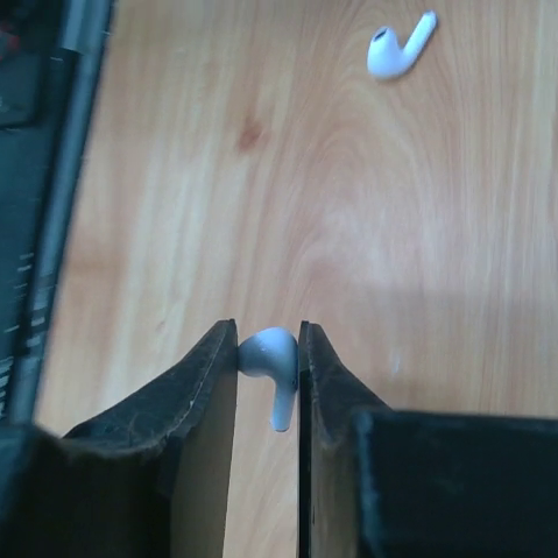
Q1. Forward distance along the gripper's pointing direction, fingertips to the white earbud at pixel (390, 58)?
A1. 110 mm.

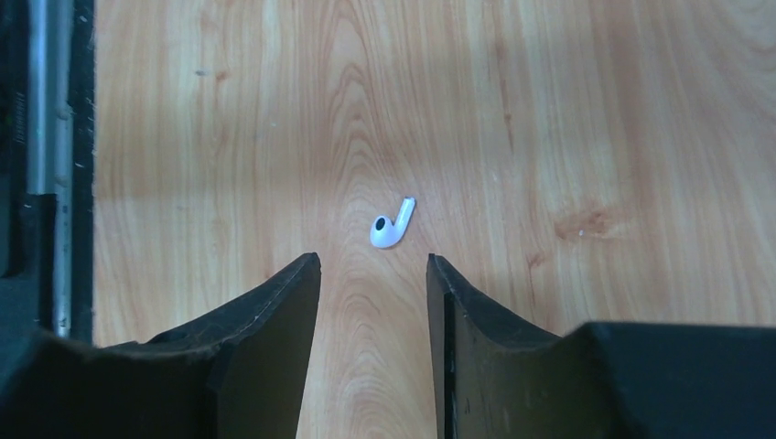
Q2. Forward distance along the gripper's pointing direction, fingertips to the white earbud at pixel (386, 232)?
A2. 43 mm.

